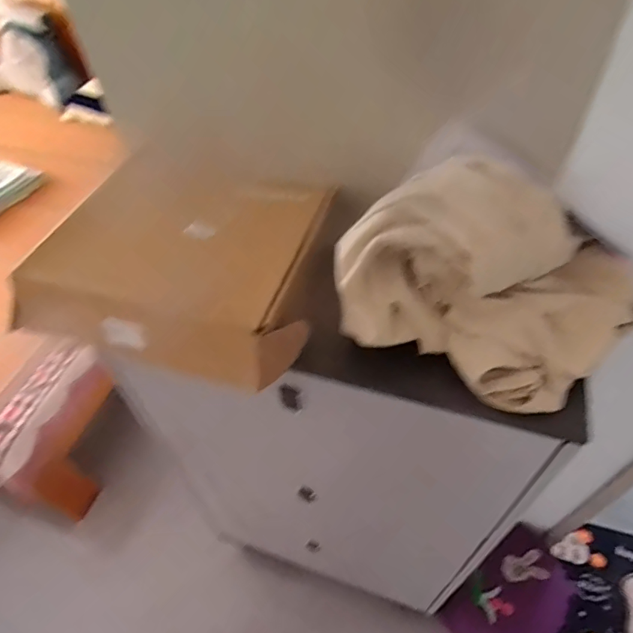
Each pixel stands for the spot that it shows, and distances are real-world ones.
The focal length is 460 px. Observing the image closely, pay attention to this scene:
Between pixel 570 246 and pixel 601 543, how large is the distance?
138.8cm

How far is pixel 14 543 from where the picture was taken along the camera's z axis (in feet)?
4.92

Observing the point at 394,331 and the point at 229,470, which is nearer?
the point at 394,331

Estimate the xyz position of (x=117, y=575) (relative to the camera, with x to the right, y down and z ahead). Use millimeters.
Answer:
(-679, 887, 1551)

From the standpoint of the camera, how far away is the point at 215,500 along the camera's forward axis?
159.6 cm

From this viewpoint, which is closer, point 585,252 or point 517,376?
point 517,376

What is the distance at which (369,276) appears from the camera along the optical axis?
462 millimetres

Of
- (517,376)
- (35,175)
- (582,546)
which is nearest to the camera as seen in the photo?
(517,376)

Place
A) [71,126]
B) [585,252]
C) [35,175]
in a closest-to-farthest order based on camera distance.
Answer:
[585,252]
[35,175]
[71,126]

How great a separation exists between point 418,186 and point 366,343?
186mm

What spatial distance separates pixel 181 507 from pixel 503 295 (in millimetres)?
1465

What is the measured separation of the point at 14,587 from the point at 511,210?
1841mm

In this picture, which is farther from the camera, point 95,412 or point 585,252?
point 95,412

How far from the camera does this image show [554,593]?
1.13 metres

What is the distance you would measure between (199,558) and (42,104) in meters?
2.23

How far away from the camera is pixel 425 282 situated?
49.5 centimetres

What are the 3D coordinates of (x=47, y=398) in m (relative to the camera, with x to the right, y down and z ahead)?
(-0.781, 0.238, 1.324)

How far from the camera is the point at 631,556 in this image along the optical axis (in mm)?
1391

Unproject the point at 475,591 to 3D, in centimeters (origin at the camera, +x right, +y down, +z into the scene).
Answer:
(40.1, 69.4, 114.8)

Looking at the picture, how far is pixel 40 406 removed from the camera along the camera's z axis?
1.32m

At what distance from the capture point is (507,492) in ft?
4.26

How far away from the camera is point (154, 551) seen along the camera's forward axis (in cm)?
157.7

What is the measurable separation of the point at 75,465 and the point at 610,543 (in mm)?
1700
